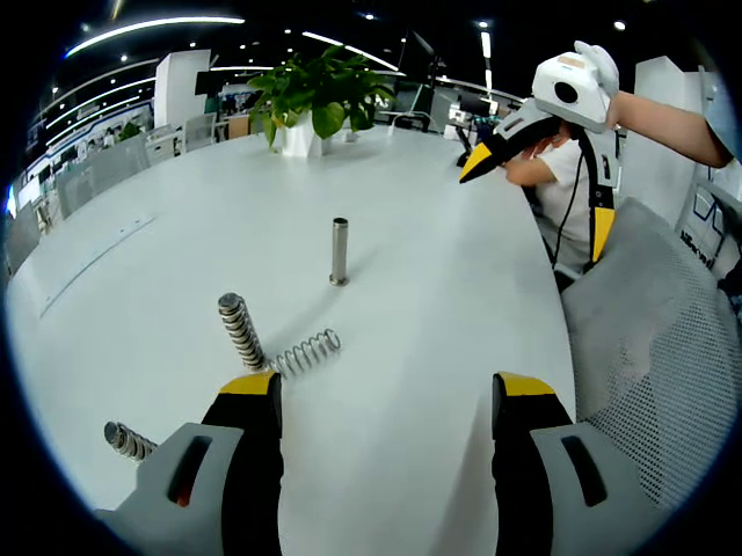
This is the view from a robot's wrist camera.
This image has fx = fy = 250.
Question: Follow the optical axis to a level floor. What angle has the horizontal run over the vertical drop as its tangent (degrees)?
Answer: 50 degrees

